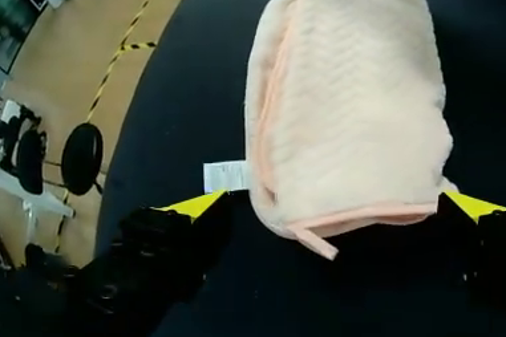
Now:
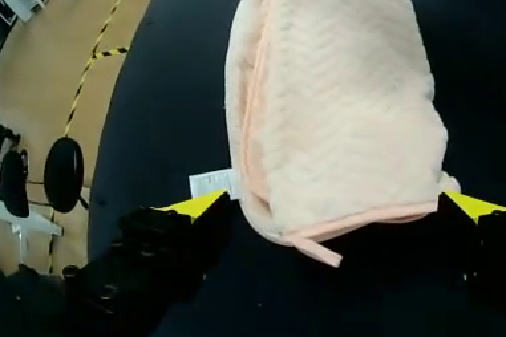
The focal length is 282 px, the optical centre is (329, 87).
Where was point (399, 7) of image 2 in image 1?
[418, 18]
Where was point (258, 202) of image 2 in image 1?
[266, 193]
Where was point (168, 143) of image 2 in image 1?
[187, 133]
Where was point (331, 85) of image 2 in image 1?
[345, 88]
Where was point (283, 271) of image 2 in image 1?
[282, 263]
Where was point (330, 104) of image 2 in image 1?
[342, 106]
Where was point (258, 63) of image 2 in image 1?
[278, 63]
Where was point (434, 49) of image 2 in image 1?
[450, 61]
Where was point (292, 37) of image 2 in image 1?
[313, 41]
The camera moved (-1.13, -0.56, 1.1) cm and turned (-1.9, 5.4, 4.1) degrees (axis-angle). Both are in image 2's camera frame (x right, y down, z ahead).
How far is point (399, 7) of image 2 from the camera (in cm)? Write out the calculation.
Same point in image 1: (418, 18)
Lens distortion: too large to triangulate
Estimated depth ≈ 28.4 cm
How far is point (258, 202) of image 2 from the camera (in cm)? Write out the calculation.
Same point in image 1: (266, 193)
Lens distortion: too large to triangulate
Estimated depth ≈ 22.1 cm
